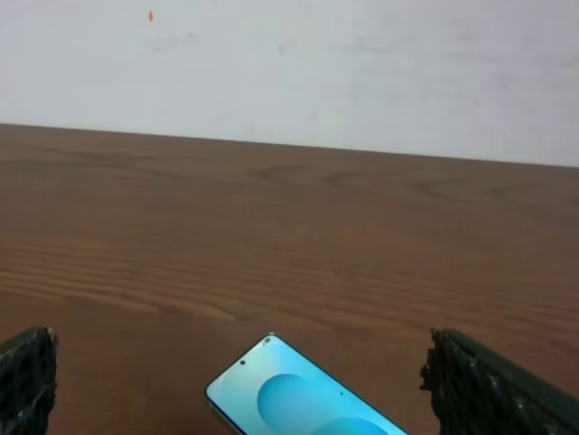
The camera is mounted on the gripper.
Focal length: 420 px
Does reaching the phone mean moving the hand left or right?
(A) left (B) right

B

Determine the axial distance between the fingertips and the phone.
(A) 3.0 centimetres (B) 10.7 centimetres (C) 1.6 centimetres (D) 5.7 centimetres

B

